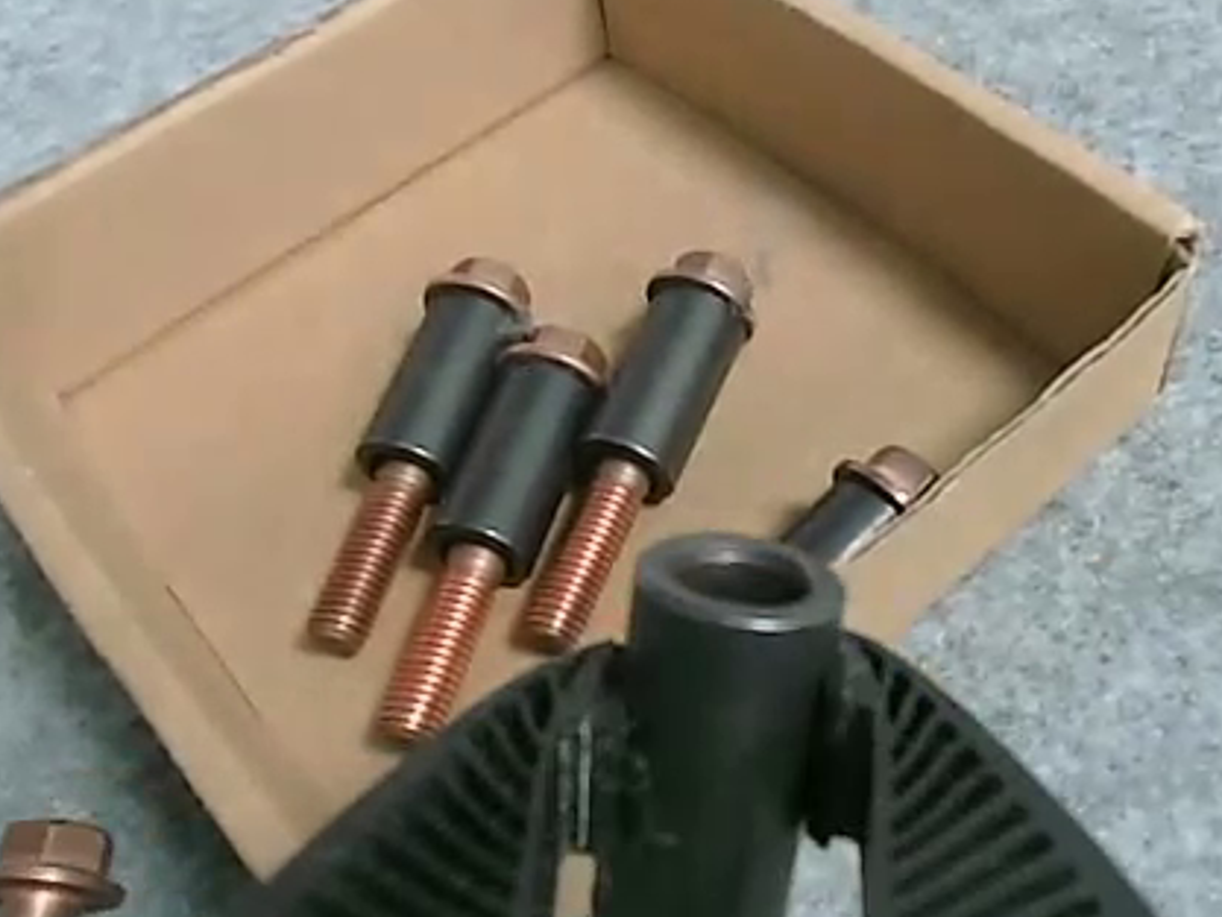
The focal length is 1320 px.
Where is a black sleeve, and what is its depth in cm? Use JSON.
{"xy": [719, 745], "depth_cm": 11.5}
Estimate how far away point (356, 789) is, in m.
0.191
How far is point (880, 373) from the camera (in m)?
0.229
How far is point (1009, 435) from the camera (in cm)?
17.7
